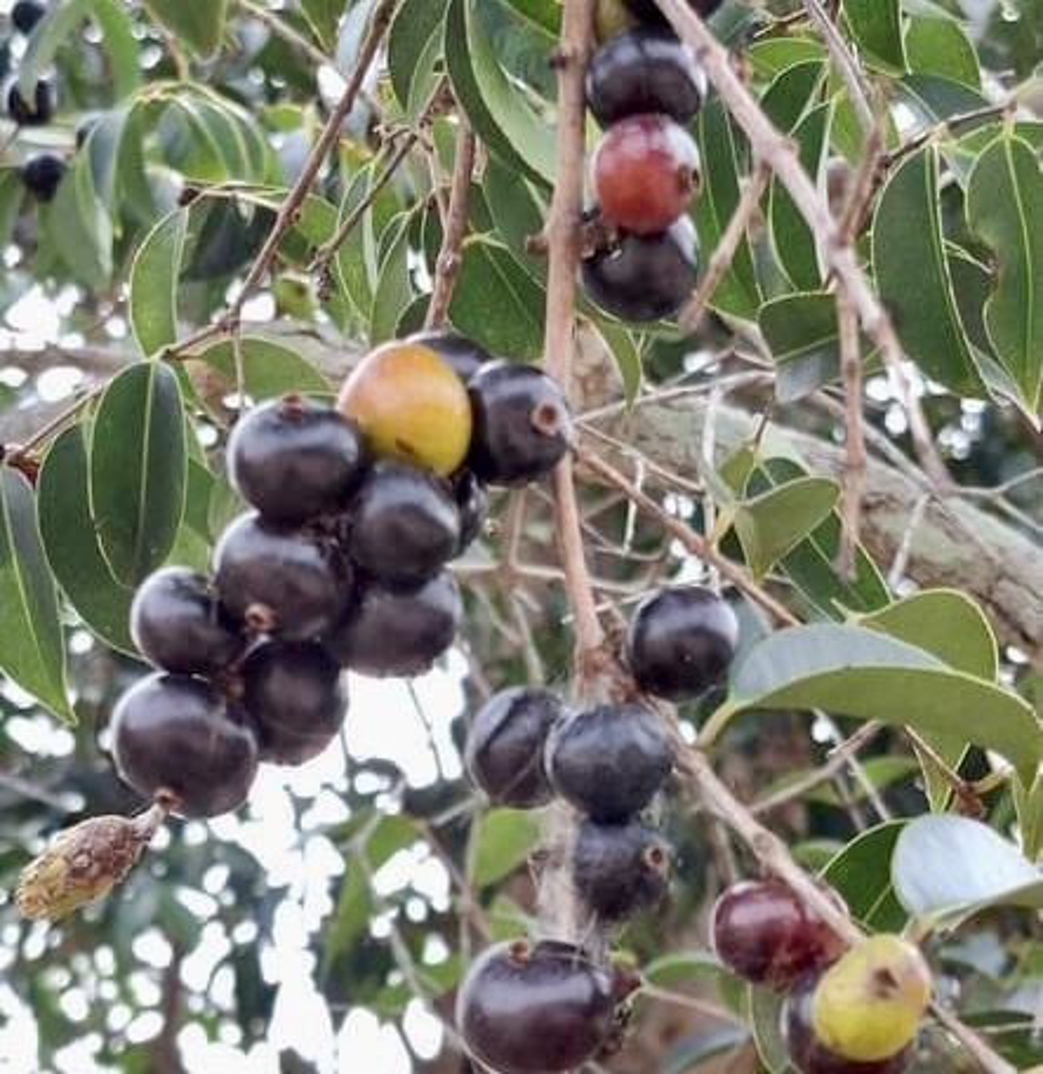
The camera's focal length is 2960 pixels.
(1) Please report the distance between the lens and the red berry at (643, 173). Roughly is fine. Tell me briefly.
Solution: Approximately 492 mm.
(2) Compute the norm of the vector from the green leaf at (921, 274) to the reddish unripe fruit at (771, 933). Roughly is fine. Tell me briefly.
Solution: The distance is about 173 mm.
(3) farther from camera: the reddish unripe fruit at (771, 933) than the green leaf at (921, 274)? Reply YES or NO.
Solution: NO
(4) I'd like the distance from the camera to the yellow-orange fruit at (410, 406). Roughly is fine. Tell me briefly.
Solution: It's 460 mm away.
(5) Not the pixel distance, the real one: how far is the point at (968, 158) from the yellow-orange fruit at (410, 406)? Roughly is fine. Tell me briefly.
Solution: Straight line: 177 mm.
